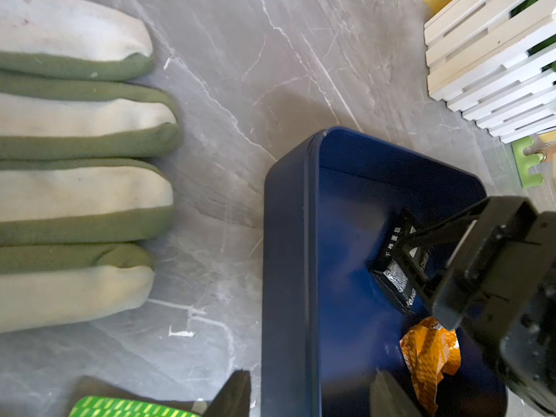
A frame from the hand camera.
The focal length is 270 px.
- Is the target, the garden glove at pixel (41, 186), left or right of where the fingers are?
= left
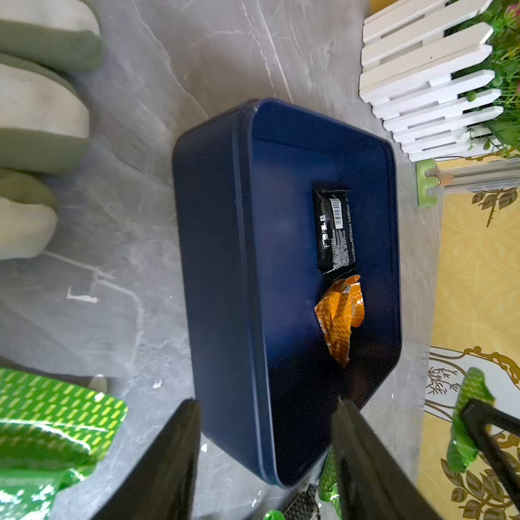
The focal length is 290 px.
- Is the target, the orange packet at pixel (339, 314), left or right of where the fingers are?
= right
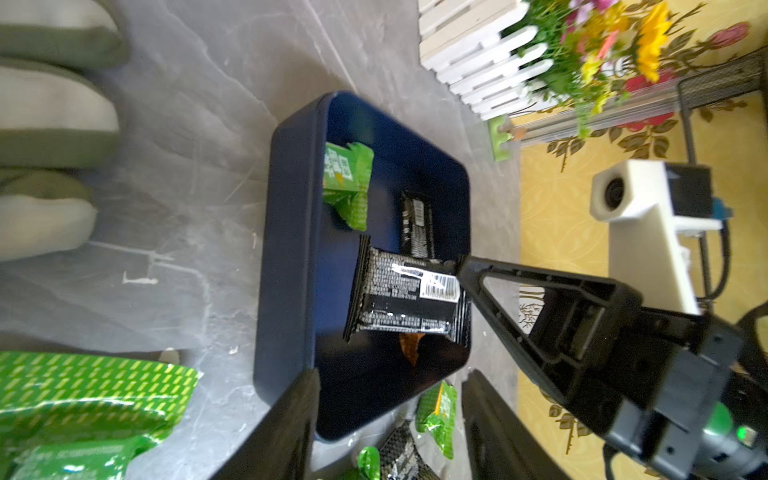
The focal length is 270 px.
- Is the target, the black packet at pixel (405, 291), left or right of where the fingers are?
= right
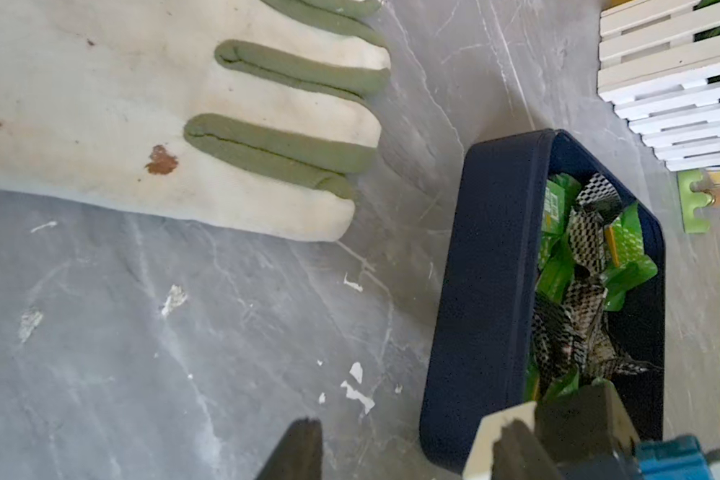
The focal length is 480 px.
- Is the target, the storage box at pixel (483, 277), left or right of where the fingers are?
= right
